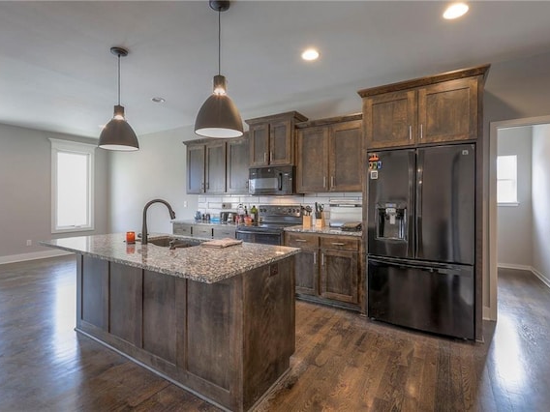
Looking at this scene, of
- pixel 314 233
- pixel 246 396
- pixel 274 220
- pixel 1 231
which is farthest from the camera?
pixel 1 231

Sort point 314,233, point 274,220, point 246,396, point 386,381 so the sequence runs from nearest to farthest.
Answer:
1. point 246,396
2. point 386,381
3. point 314,233
4. point 274,220

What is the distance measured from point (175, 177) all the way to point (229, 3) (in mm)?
4224

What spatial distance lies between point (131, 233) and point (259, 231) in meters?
1.73

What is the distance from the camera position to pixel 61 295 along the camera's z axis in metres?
3.83

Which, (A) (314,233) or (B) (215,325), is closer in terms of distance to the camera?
(B) (215,325)

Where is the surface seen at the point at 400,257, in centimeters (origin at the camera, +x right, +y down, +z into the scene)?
(126, 52, 299)

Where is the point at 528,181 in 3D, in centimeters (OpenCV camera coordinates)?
(447, -44, 530)

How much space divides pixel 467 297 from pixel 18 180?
765 cm

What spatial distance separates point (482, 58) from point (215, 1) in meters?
2.74

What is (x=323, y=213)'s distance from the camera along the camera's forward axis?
4146 mm

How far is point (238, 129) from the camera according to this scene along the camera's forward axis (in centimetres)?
224

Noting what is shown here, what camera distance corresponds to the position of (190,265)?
1.70m

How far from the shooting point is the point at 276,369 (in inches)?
81.6

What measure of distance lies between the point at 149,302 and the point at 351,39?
2.83 m

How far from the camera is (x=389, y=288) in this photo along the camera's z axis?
3046 millimetres

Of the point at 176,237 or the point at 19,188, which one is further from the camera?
the point at 19,188

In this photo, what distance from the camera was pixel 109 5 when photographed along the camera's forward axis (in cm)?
219

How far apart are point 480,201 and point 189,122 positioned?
474 cm

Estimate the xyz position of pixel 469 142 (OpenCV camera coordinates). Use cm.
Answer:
(175, -57, 270)

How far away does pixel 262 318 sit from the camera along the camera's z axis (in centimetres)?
191

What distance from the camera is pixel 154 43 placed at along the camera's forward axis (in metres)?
2.70

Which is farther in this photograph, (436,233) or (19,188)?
(19,188)
